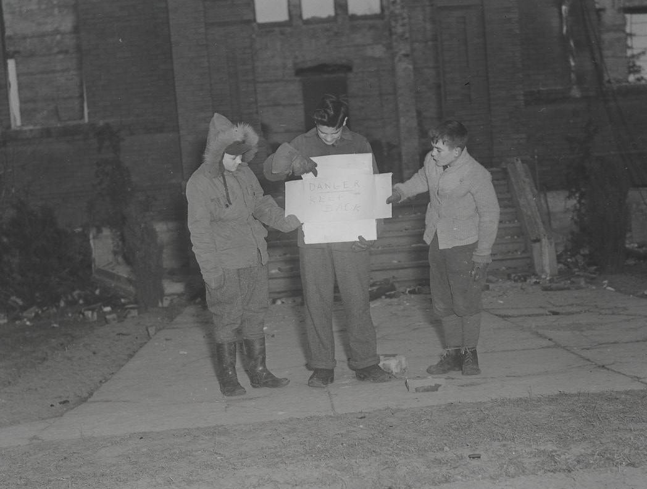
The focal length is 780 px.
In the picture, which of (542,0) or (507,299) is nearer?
(507,299)

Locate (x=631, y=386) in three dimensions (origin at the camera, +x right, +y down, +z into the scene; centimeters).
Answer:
(192, 88, 481)

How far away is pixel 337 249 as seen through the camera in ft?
17.3

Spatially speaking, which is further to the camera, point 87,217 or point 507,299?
point 87,217

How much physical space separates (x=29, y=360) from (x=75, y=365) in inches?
28.1

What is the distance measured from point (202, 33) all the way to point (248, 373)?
367 inches

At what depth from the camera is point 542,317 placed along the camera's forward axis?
8057 mm

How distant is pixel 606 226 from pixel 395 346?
565 cm

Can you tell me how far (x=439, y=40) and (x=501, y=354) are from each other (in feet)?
29.3

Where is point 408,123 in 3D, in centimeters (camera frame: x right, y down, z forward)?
(152, -216, 1404)

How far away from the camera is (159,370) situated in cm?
667

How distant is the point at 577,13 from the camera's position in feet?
46.9

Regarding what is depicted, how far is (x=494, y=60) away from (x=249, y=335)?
9.82m

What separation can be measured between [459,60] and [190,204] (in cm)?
990

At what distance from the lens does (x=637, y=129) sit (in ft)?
46.3

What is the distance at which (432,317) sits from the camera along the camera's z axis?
841cm

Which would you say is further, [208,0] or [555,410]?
[208,0]

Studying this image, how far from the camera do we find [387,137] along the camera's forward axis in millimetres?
14267

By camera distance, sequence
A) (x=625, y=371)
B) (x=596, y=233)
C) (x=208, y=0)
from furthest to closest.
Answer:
1. (x=208, y=0)
2. (x=596, y=233)
3. (x=625, y=371)

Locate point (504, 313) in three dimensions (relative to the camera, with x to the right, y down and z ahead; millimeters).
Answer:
(1967, 750, 8460)

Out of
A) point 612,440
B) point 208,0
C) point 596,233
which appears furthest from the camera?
point 208,0

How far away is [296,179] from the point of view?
528cm

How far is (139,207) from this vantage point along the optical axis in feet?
35.9
